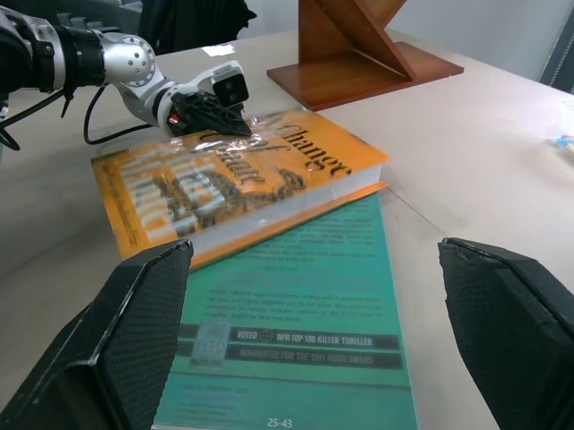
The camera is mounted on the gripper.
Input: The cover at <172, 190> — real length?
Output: 0.224 meters
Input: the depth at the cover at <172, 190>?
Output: 0.278 meters
